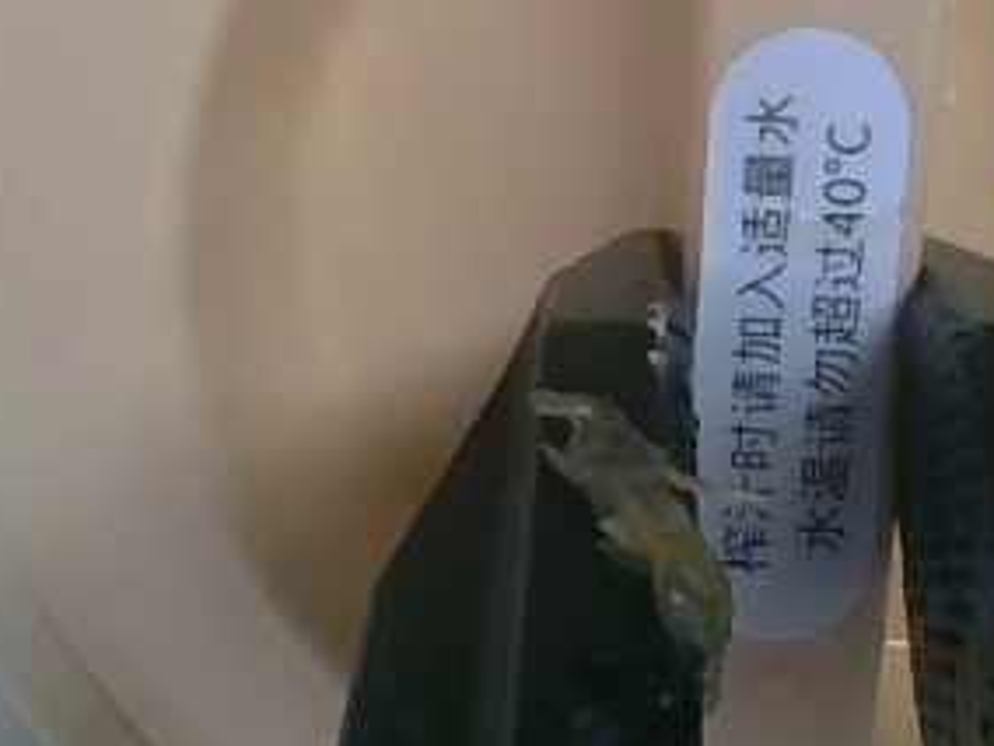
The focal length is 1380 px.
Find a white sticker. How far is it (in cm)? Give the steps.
Location: (806, 113)
Edge pixels: (777, 639), (815, 28)
Span in pixels = sqrt((815 - 777)**2 + (639 - 28)**2) = 612 px
Actual span ~ 4.2 cm
Distance = focal length * actual span / span in pixels = 1380 * 4.2 / 612 = 9.5 cm
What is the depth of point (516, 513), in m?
0.067
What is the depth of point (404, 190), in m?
0.109
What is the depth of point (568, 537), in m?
0.066
